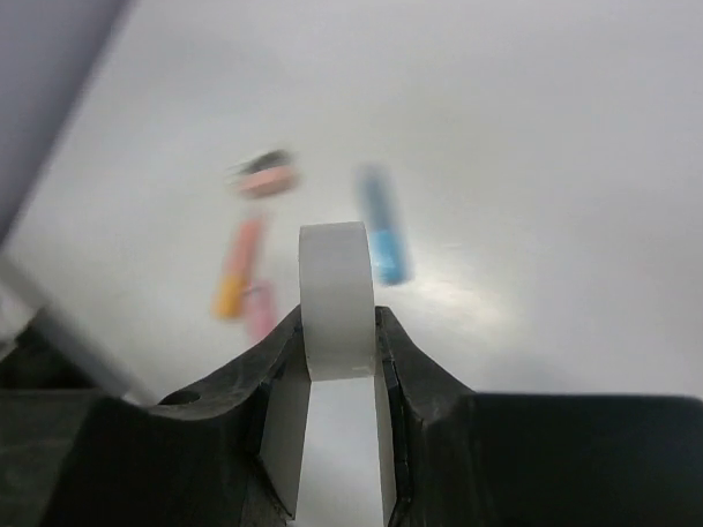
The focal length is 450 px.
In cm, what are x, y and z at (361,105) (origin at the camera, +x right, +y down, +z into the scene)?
(1.0, -15.9, 45.2)

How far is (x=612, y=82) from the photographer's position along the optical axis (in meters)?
0.355

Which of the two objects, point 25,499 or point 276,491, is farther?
point 276,491

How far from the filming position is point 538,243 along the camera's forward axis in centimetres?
35.3

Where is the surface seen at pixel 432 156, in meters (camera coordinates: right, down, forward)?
(0.073, -0.097, 0.408)

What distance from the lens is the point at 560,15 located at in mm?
385

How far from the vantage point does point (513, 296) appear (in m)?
0.352

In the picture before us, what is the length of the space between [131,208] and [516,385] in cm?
48.6

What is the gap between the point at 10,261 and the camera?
0.650 m

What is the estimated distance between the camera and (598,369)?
318 mm

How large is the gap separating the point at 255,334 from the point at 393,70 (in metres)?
0.292

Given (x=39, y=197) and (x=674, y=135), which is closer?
(x=674, y=135)

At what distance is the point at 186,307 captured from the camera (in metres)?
0.492

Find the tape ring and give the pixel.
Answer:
(334,273)

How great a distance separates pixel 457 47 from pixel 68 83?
60.5 cm

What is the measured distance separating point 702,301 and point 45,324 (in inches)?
27.03

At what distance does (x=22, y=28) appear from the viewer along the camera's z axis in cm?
62.7
